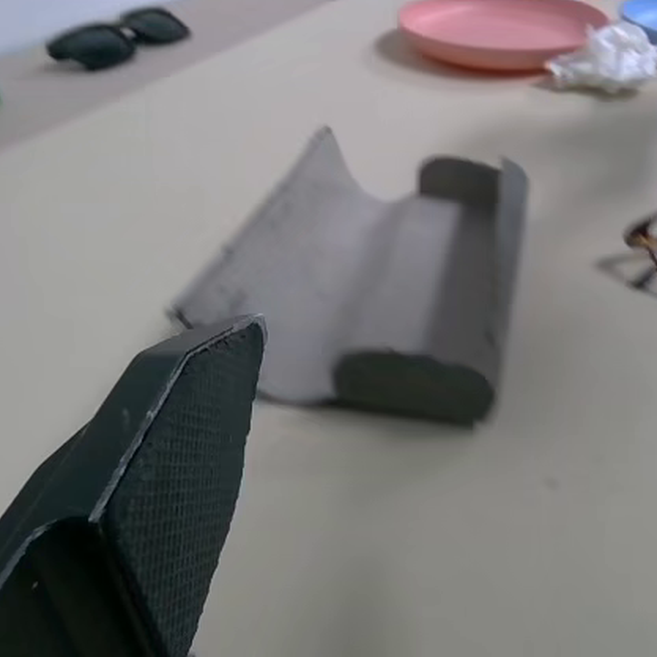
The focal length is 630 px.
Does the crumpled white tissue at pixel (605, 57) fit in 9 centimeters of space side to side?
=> yes
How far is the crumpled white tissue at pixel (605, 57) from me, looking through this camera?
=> approximately 46.5 centimeters
